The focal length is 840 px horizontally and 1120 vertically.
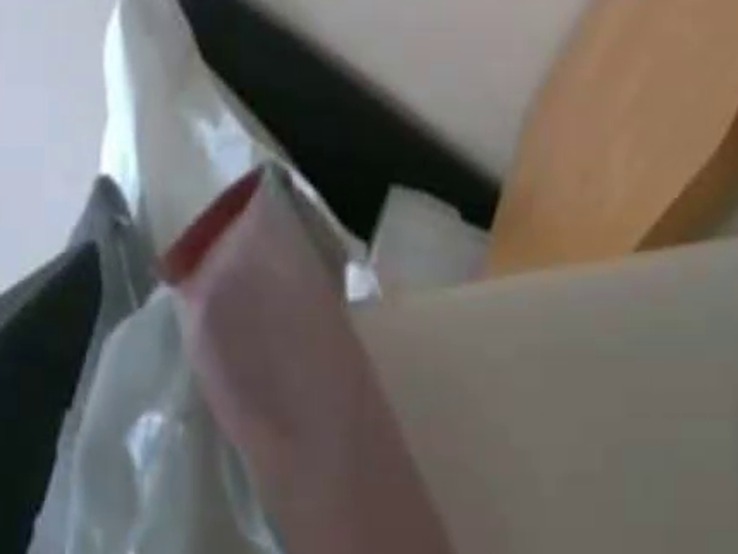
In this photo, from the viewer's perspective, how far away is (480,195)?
2.886 feet

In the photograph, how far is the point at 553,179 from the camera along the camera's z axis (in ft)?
1.992

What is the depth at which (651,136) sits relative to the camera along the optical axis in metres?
0.432

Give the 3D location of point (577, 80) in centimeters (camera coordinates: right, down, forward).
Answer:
(16.3, -11.7, 64.4)

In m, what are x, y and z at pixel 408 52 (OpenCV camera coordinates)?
(0.039, -0.172, 0.831)

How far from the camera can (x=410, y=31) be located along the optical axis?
0.813m

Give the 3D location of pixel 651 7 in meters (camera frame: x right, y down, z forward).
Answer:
(0.179, -0.129, 0.515)

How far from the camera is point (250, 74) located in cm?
85.0

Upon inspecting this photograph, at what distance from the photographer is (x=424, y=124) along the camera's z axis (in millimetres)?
879

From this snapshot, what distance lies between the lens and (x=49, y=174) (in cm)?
116.2

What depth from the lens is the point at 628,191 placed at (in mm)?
440

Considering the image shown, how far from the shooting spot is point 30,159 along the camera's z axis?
1155 millimetres
